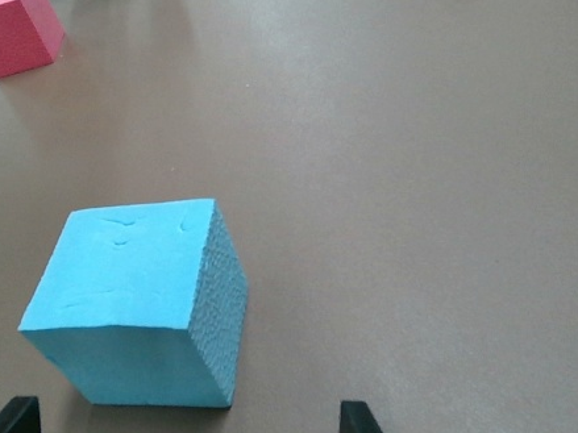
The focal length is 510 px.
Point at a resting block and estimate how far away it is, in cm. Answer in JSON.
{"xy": [136, 309], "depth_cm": 16.9}
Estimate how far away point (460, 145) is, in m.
0.262
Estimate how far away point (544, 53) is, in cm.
29.5
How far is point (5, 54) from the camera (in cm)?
43.3
